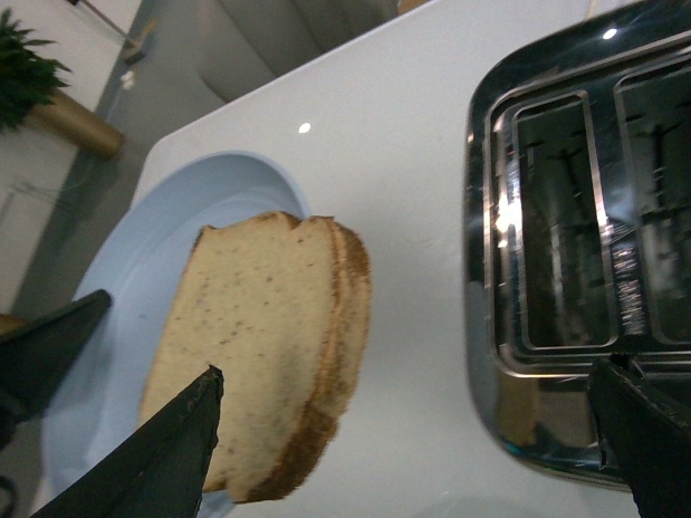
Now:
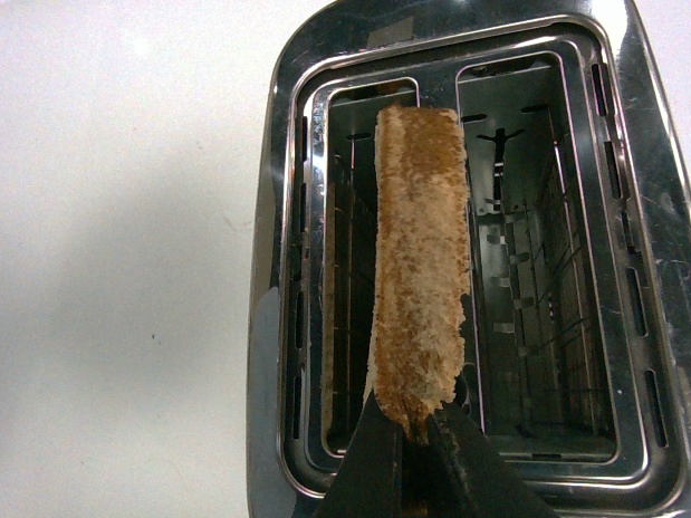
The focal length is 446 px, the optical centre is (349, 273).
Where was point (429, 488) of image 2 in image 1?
on the gripper
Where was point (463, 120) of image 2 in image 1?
[626, 120]
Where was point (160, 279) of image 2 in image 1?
hidden
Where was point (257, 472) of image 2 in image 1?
[475, 365]
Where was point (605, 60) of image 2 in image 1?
out of view
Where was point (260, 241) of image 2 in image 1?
[468, 216]
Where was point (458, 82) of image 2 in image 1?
[617, 91]
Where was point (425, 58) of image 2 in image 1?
[589, 78]
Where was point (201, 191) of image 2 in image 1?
[386, 219]
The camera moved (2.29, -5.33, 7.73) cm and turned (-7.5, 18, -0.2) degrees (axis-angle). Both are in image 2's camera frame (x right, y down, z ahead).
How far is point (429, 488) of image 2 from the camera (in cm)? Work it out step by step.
Match in image 1: it moves with the camera, so can't triangulate
Depth ~ 8.0 cm
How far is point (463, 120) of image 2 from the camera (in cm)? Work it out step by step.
Match in image 1: (626, 120)
Lens distortion: small
With the camera's turn undone = (626, 120) rotated by (7.5, -18, 0.2) degrees = (468, 77)
Parallax in y = 77 - 120 = -43 px
Pixels from centre = 77 - 273 = -196 px
Depth = (focal length * move down - pixels from centre * move ahead) / parallax = (446 * (-5.33) - (-196) * 7.73) / (-43) = (-2377.18 - (-1515.08)) / (-43) = -862.1 / (-43) = 20.0 cm
